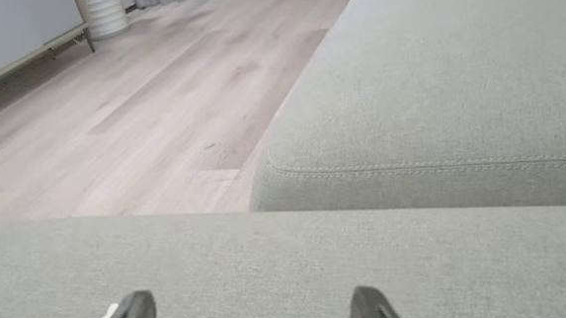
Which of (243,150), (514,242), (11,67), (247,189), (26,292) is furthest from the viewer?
(11,67)

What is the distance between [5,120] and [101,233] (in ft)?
6.856

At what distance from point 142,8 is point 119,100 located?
88.01 inches

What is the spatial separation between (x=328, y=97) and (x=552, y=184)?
271mm

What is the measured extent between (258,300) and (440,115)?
324mm

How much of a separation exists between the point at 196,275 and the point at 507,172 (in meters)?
0.307

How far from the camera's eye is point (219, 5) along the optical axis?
3413 millimetres

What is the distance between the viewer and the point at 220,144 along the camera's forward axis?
147.2 centimetres

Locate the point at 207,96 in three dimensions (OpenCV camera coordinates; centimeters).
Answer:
(-28.2, -22.7, 188.5)

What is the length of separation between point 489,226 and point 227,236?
0.185 meters

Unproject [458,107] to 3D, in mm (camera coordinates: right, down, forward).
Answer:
(178, -50, 530)

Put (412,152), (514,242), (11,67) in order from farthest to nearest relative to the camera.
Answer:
1. (11,67)
2. (412,152)
3. (514,242)

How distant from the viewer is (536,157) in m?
0.462

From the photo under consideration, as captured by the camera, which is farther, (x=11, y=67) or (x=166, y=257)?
(x=11, y=67)

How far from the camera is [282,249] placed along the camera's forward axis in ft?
1.110

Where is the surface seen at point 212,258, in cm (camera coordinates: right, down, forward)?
(-5.0, 7.0, 33.9)

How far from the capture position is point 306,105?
2.074 ft

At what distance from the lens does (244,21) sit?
2.869 m

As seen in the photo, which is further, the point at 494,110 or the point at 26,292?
the point at 494,110

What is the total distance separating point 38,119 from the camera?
82.89 inches

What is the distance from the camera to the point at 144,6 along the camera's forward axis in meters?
4.113

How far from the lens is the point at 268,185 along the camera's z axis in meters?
0.553

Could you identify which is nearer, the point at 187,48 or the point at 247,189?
the point at 247,189
